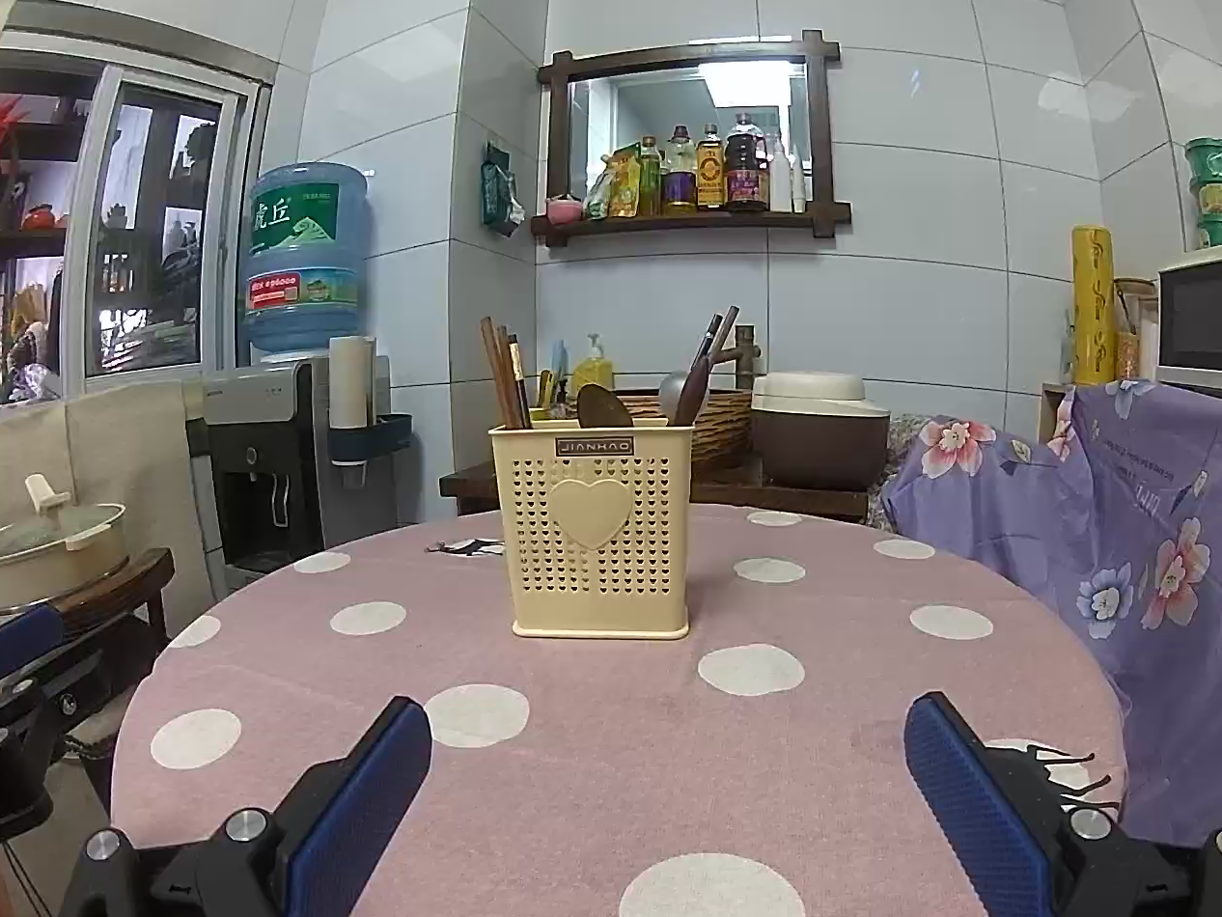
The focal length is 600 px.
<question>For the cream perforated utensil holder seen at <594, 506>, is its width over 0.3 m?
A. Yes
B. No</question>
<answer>B</answer>
